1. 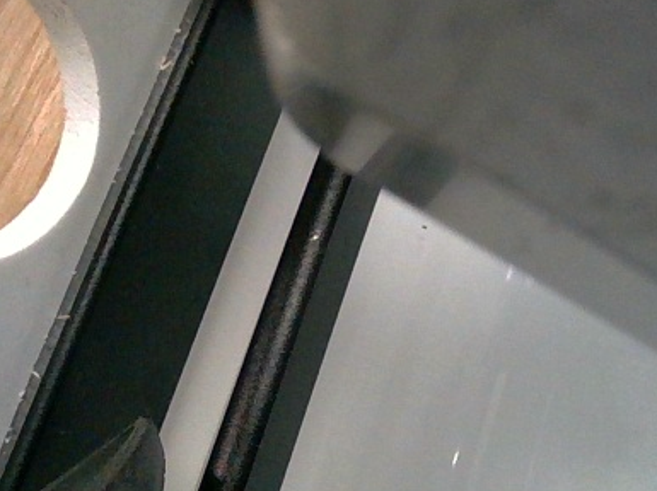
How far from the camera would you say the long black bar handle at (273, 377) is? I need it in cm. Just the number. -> 9.6
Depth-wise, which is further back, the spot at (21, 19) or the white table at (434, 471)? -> white table at (434, 471)
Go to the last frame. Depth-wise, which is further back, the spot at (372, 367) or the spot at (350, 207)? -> spot at (372, 367)
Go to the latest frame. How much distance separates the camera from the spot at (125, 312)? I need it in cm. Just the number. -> 10.7
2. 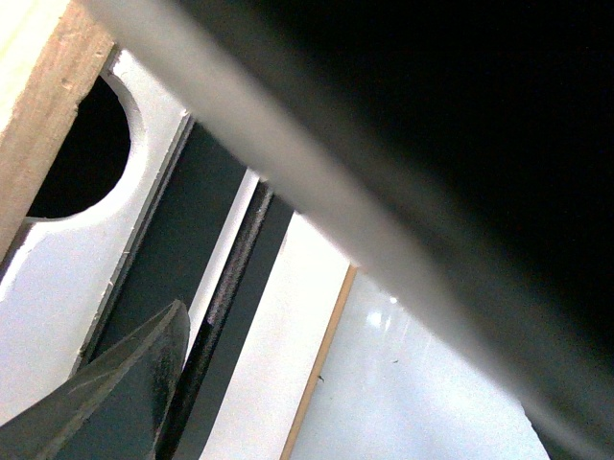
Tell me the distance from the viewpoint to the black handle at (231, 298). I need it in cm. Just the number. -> 9.0
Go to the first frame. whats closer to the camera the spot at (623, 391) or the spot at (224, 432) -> spot at (224, 432)
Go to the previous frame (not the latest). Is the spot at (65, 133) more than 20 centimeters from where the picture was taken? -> No.
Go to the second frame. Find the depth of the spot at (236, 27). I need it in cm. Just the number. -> 10.2
